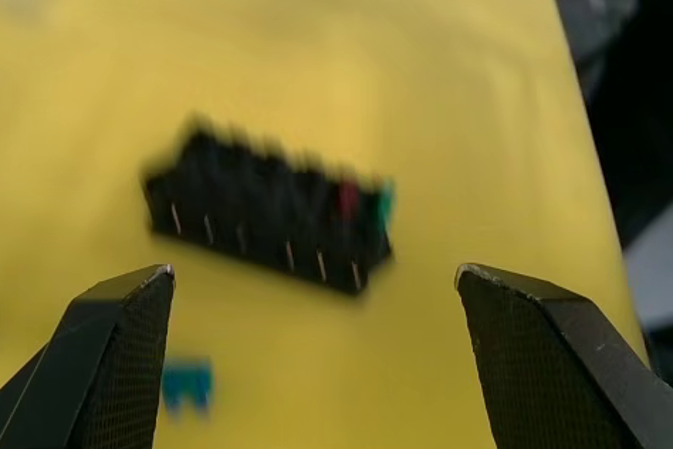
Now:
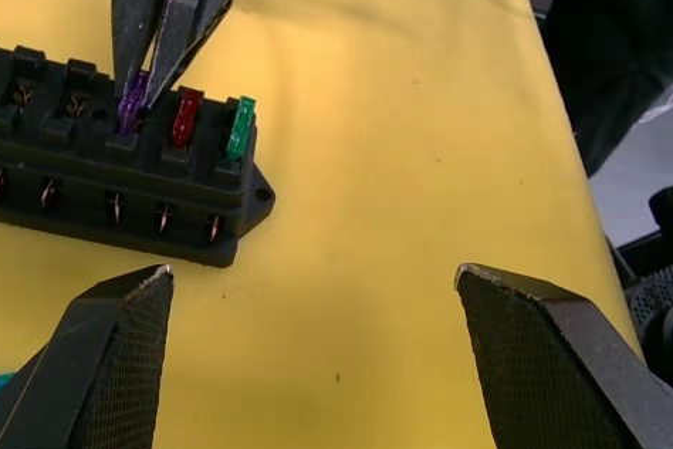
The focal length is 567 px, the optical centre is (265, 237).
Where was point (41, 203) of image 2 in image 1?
[240, 242]
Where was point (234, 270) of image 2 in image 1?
[368, 307]
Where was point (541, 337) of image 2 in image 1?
on the gripper
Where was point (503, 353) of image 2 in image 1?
on the gripper
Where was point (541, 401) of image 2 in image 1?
on the gripper
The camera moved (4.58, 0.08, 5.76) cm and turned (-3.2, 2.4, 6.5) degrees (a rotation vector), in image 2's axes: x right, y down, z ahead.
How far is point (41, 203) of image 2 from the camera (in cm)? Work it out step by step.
Same point in image 1: (240, 242)
Lens distortion: small
Corrected for the turn = (240, 242) rotated by (3.2, -2.4, -6.5) degrees = (215, 215)
Parallax in x = 215 - 41 = 174 px
Pixels from centre = 215 - 265 = -50 px
Depth = (focal length * move right - pixels from centre * move ahead) / parallax = (567 * 4.58 - (-50) * 5.76) / 174 = (2596.86 - (-288)) / 174 = 2884.86 / 174 = 16.6 cm
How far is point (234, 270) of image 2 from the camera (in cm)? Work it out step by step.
Same point in image 1: (368, 307)
Lens distortion: small
Corrected for the turn = (368, 307) rotated by (3.2, -2.4, -6.5) degrees = (349, 264)
Parallax in x = 349 - 234 = 115 px
Pixels from centre = 349 - 265 = 84 px
Depth = (focal length * move right - pixels from centre * move ahead) / parallax = (567 * 4.58 - 84 * 5.76) / 115 = (2596.86 - 483.84) / 115 = 2113.02 / 115 = 18.4 cm
